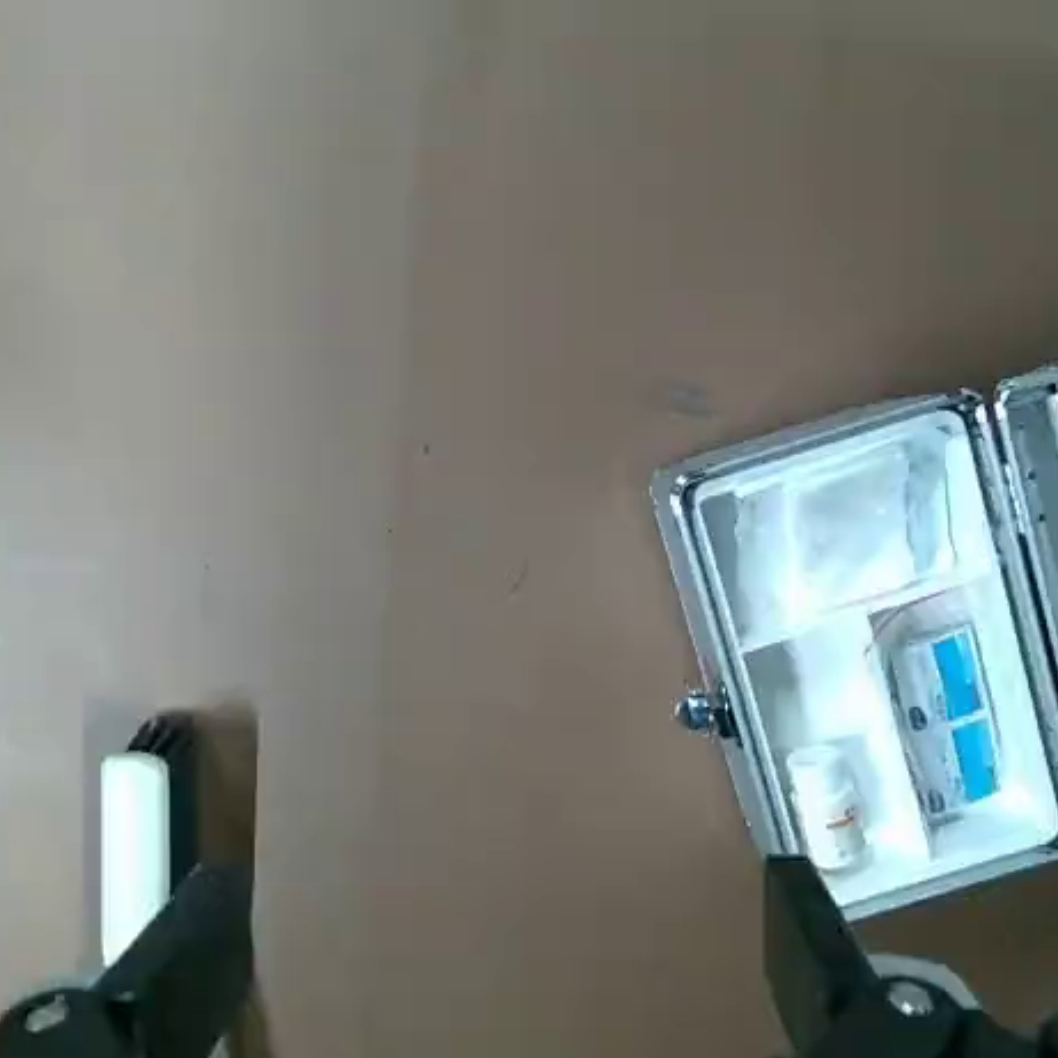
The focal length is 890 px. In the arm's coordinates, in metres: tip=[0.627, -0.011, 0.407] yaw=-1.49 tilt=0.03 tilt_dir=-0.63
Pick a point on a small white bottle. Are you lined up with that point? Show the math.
Small white bottle: at (827, 802)
Spot straight below the gripper: (540, 581)
Error right in the image ~ 0.150 m
Error up in the image ~ -0.105 m
Image right, in the arm's axes = (cos(yaw), sin(yaw)) = (cos(-1.49), sin(-1.49)) = (0.081, -0.997)
Image up, in the arm's axes = (-sin(yaw), cos(yaw)) = (0.997, 0.081)
Move = error right * image right + error up * image up = 0.150 * (0.081, -0.997) + (-0.105) * (0.997, 0.081) = (-0.093, -0.158) m
Goal = tip + move = (0.627, -0.011) + (-0.093, -0.158) = (0.534, -0.169) m
Distance to move = sqrt((-0.093)**2 + (-0.158)**2) = 0.183 m
Lined up (within 0.02 m)? 0.183 >= 0.02, so no
